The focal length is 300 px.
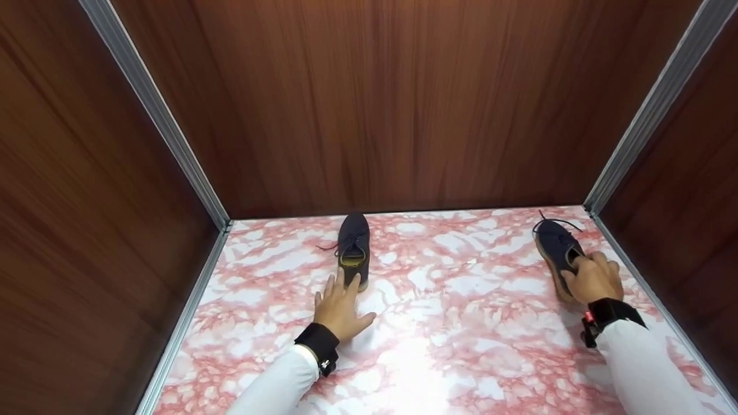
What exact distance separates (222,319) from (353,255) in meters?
0.357

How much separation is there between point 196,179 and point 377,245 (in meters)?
0.564

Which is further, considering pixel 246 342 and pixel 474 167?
pixel 474 167

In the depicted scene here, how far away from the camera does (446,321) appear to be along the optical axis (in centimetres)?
70.9

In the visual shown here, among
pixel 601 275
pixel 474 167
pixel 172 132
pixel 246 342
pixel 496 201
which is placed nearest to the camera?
pixel 601 275

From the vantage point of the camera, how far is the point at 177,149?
2.657ft

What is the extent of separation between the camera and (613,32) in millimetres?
635

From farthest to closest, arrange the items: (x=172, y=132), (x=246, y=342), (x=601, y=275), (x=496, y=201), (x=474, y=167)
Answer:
(x=496, y=201) → (x=474, y=167) → (x=172, y=132) → (x=246, y=342) → (x=601, y=275)

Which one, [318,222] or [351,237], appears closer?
[351,237]

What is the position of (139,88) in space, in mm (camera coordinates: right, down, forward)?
(-508, -276, 689)

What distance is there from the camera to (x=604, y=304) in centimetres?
53.7

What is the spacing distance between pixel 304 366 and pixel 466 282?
457mm

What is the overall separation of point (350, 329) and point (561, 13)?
76.3 cm

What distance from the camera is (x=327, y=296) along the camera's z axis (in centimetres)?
66.2

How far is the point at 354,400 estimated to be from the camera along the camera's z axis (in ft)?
1.998

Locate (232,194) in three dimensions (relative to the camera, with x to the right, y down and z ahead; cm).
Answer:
(-42.6, -5.2, 99.0)

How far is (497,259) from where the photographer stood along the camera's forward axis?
2.681 ft

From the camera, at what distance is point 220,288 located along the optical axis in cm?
81.7

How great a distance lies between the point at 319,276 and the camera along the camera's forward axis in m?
0.825

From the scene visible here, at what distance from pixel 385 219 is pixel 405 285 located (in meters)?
0.241

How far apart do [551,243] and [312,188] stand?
681 millimetres

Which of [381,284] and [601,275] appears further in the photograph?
[381,284]

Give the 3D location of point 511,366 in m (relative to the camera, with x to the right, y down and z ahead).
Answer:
(0.307, 0.322, 0.628)
